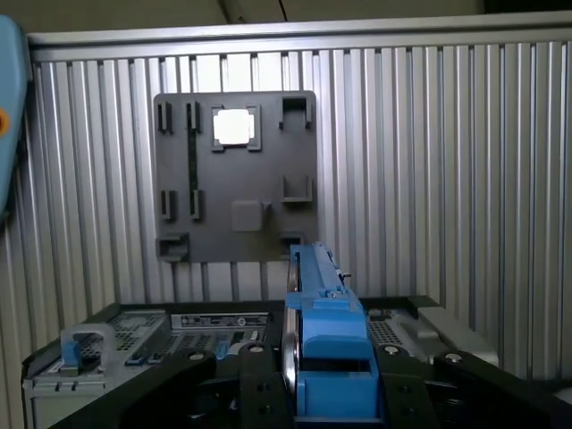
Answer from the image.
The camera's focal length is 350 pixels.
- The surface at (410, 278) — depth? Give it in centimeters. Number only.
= 46.5
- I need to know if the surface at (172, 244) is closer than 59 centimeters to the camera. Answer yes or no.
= Yes.
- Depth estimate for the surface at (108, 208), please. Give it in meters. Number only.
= 0.460
